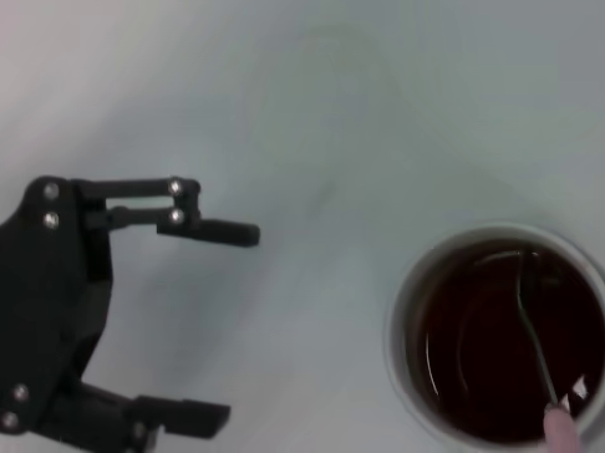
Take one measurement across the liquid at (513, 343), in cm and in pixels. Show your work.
Real size ≈ 7.7 cm
Opposite edges: (426, 310), (602, 377)
Size in pixels = √((602 - 426)² + (377 - 310)²) = 188 px
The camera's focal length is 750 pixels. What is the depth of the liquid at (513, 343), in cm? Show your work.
Distance from the camera = focal length · real size / size in pixels = 750 · 7.7 / 188 = 30.7 cm
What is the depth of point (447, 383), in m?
0.323
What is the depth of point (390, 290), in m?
0.352
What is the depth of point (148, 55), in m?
0.420
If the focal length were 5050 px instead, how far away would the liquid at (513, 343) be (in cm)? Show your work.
Distance from the camera = focal length · real size / size in pixels = 5050 · 7.7 / 188 = 206.8 cm
